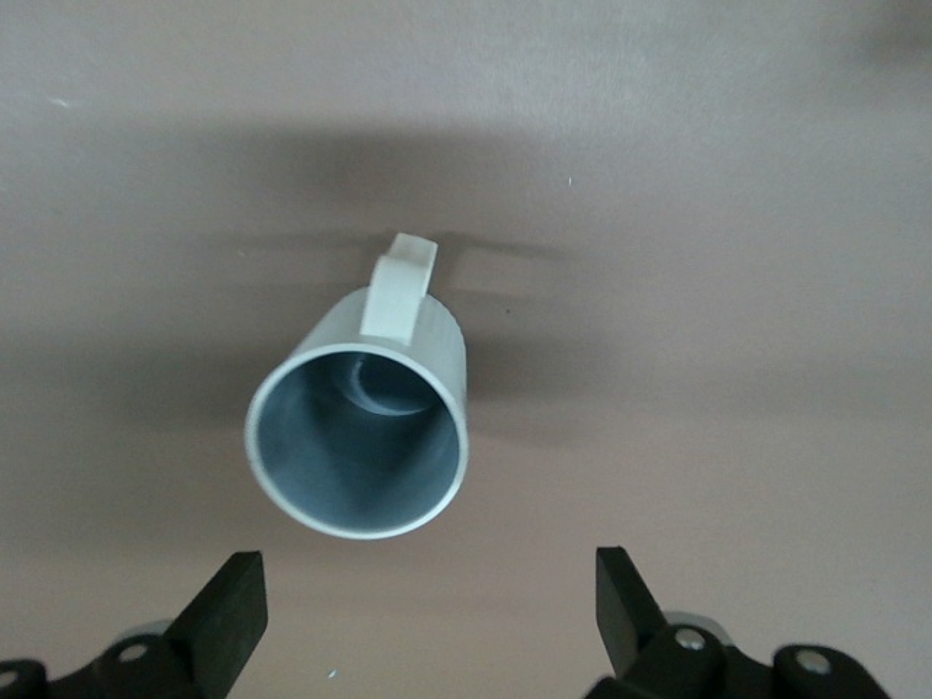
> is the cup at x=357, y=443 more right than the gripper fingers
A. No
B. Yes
A. No
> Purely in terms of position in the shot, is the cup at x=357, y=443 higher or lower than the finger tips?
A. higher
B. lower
A. higher
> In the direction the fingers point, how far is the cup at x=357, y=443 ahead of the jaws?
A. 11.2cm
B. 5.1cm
A. 11.2cm
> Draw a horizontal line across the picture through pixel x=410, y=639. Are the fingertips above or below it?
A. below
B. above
B. above
